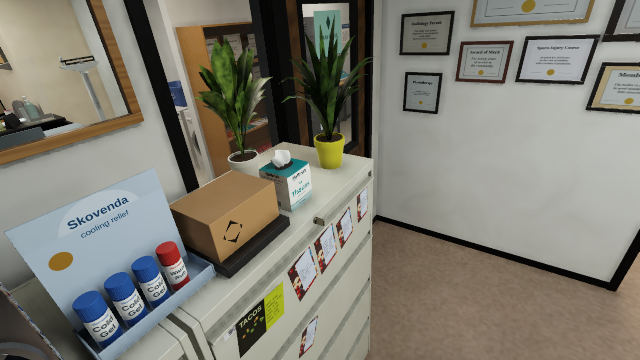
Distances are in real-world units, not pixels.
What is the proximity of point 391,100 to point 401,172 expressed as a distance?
2.038 feet

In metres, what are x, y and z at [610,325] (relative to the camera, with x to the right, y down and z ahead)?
(1.803, 0.903, 1.850)

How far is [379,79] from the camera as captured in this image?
7.553 feet

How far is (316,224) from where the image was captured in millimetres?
945

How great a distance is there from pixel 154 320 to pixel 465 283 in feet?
7.20

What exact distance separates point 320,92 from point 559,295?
2242mm

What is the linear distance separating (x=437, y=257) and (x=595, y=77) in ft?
5.08

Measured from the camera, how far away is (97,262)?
22.35 inches

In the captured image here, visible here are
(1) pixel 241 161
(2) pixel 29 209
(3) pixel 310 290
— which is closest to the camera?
(2) pixel 29 209

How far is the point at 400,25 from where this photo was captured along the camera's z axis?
2063mm

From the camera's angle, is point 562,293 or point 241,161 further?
point 562,293

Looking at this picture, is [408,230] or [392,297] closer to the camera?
[392,297]

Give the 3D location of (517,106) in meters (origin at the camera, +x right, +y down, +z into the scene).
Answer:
(1.258, -0.468, 1.899)

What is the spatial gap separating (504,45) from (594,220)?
1279 mm

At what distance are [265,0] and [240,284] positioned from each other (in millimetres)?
1110

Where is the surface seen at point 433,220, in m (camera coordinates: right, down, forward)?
(0.991, 0.354, 2.603)

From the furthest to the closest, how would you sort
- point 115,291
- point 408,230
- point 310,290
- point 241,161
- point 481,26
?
point 408,230 → point 481,26 → point 241,161 → point 310,290 → point 115,291

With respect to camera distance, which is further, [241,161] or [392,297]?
[392,297]

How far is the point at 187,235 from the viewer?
2.386 feet

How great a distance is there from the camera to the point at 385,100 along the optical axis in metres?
2.36

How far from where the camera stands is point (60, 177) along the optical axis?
76.3cm

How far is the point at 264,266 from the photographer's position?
2.423 ft

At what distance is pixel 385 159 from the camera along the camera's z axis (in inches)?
102.24
